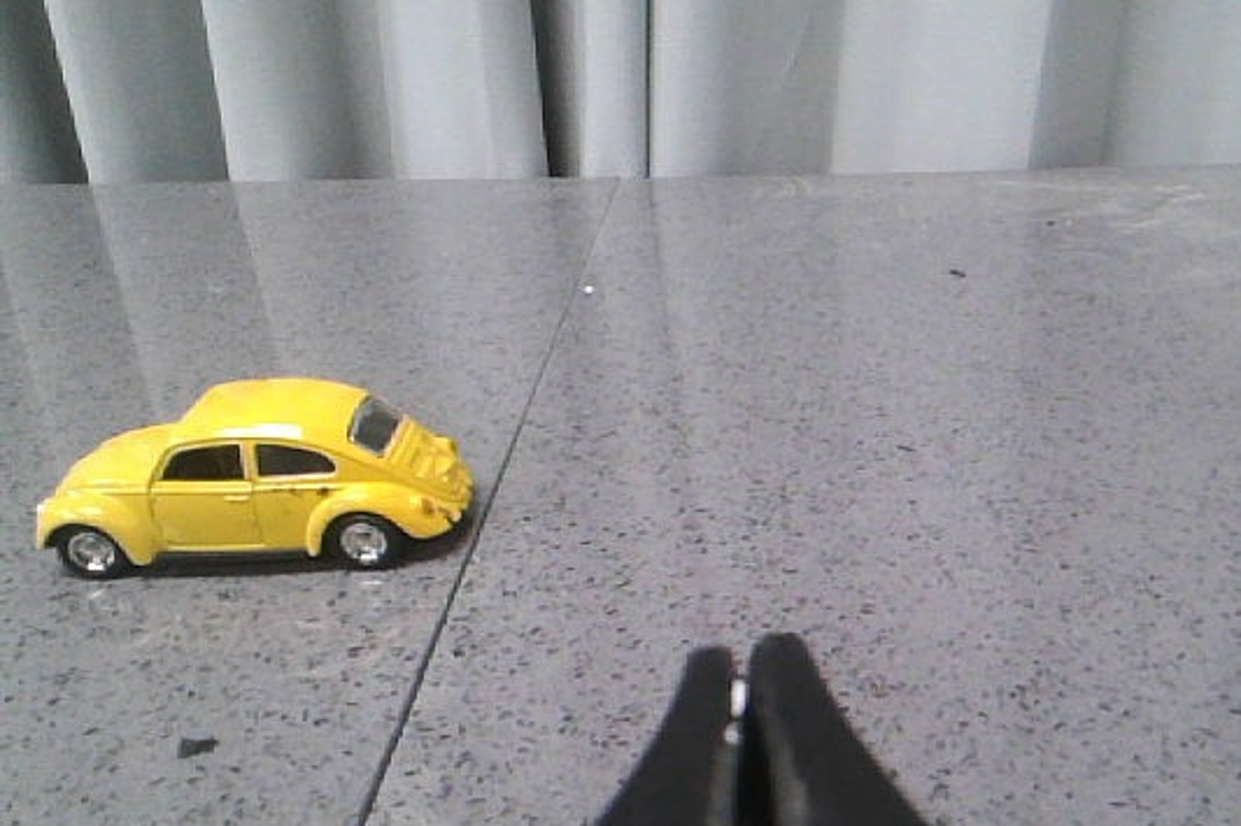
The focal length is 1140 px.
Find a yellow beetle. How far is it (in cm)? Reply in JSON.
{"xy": [292, 464], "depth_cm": 28.9}
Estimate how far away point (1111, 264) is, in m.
0.514
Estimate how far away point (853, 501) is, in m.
0.325
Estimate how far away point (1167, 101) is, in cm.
67.6
